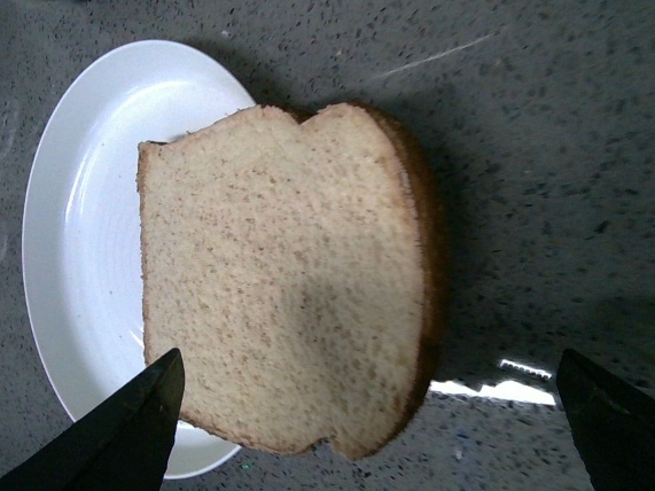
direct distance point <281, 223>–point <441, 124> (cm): 5.8
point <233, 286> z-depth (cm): 14.9
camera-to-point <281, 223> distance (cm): 13.2
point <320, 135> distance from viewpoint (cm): 11.9
